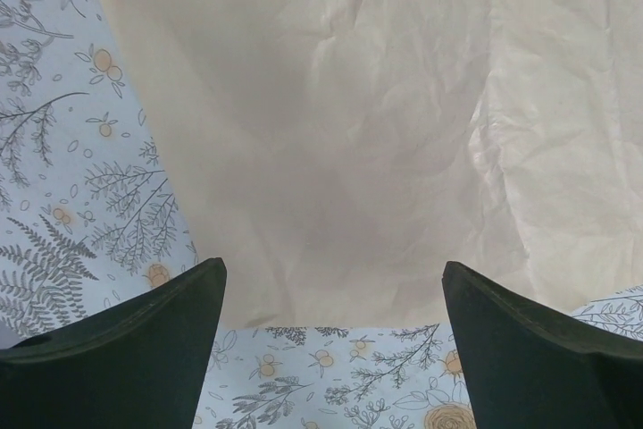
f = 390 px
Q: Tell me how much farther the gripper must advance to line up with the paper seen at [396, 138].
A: 96 mm
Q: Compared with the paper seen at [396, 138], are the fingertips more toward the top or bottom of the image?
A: bottom
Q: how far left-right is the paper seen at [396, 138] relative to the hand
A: 33 mm to the right
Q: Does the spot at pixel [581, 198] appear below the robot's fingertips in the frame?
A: no
